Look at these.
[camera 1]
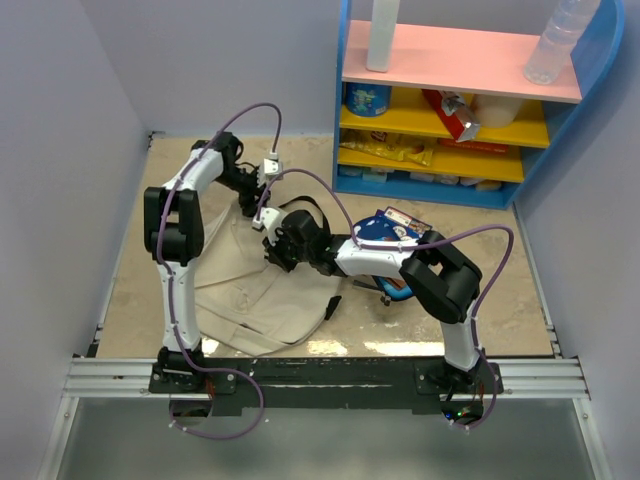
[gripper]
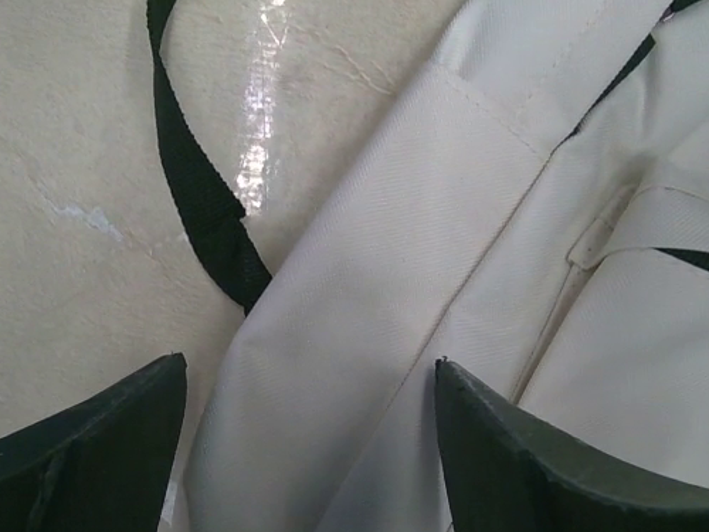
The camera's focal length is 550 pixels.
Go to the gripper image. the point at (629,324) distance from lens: 0.17 m
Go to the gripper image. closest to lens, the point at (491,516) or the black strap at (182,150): The point at (491,516)
